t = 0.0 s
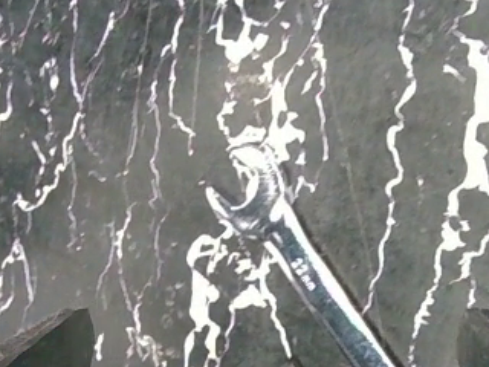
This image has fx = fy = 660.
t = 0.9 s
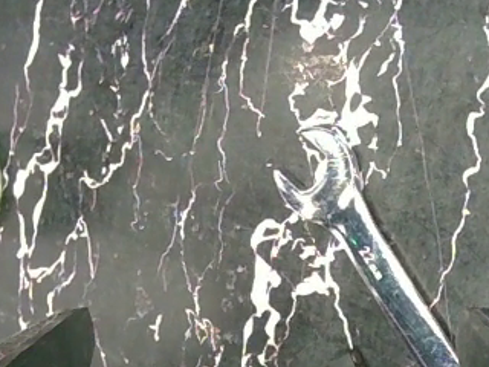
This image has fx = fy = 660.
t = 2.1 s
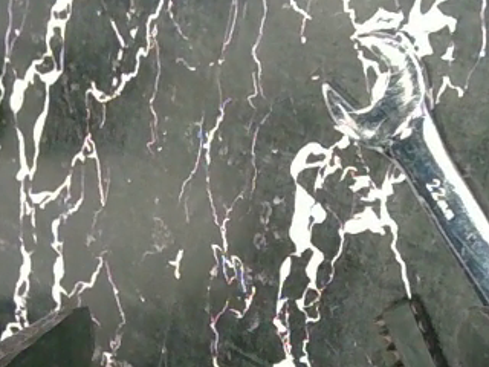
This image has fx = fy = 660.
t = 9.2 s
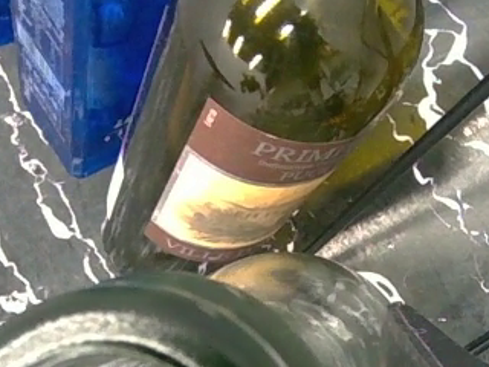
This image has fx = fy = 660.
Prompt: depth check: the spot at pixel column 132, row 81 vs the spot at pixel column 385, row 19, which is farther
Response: The spot at pixel column 132, row 81.

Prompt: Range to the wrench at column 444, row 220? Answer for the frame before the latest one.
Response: 0.254 m.

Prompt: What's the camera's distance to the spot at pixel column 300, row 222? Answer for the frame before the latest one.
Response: 0.304 m.

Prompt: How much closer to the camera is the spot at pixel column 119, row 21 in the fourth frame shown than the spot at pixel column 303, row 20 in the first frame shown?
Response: 0.077 m.

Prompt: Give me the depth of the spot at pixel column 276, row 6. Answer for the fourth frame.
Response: 0.172 m.

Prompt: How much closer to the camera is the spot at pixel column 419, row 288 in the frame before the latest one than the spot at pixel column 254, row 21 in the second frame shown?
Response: 0.088 m.

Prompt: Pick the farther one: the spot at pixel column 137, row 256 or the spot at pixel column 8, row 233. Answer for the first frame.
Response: The spot at pixel column 8, row 233.

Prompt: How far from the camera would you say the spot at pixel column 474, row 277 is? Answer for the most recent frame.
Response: 0.316 m.

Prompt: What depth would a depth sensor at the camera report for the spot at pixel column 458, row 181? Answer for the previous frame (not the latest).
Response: 0.252 m.

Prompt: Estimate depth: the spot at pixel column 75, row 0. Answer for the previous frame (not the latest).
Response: 0.386 m.

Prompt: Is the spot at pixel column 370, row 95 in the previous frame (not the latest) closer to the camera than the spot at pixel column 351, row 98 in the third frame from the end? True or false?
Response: True.

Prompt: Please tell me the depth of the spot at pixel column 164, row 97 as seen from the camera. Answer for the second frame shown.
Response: 0.397 m.

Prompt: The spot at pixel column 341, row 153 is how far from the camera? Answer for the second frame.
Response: 0.318 m.

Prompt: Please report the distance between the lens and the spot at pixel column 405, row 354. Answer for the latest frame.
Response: 0.119 m.

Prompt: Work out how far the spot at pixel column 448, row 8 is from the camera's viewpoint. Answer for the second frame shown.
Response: 0.293 m.

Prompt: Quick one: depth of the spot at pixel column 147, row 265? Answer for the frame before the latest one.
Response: 0.367 m.

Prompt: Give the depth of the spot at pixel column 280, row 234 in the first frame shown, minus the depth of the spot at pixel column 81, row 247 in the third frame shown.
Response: -0.071 m.

